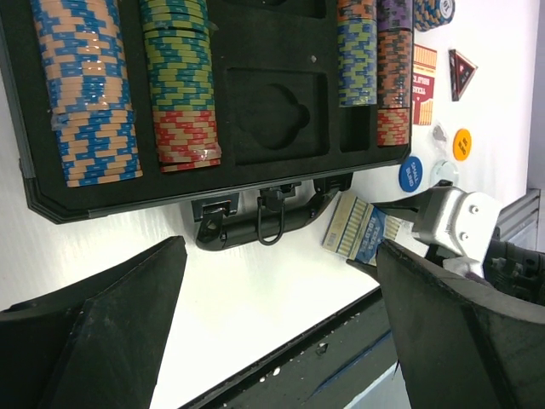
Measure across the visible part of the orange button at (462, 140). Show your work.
True size: about 4.9 cm
Endpoints: (462, 129), (462, 160)
Apparent size = 160 - 129 = 31 px
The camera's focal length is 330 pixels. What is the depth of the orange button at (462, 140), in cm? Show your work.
Distance = focal length * true size / apparent size = 330 * 4.9 / 31 = 52.2 cm
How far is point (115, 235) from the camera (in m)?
0.244
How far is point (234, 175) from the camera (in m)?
0.234
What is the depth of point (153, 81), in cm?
19.1
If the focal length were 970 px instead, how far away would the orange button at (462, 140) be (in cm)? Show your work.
Distance = focal length * true size / apparent size = 970 * 4.9 / 31 = 153.3 cm
